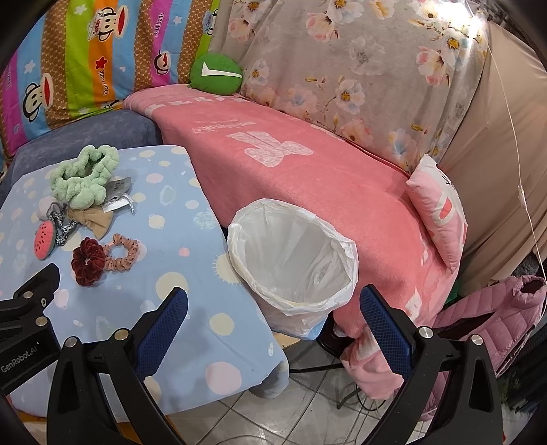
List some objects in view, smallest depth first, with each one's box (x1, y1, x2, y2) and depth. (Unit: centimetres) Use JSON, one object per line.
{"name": "pink scrunchie", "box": [103, 233, 139, 271], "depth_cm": 27.1}
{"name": "white trash bin", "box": [228, 199, 358, 338], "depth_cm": 54.6}
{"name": "pink pillow", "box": [406, 155, 467, 273], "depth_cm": 54.9}
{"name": "pink blanket", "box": [124, 85, 456, 398], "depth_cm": 56.6}
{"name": "green round pillow", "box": [189, 53, 242, 96], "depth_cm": 103.8}

